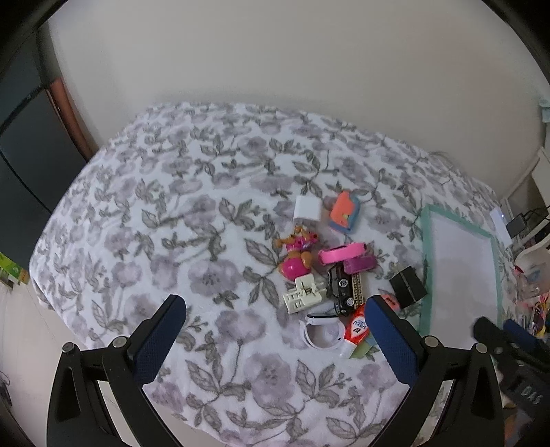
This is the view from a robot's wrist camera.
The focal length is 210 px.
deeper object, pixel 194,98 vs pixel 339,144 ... Pixel 194,98.
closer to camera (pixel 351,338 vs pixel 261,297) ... Pixel 351,338.
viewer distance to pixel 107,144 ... 48.2 cm.
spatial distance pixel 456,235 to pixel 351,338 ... 33.1 cm.
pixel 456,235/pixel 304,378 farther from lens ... Pixel 456,235.
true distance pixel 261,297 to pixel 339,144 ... 36.9 cm.
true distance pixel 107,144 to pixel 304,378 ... 80.3 cm.
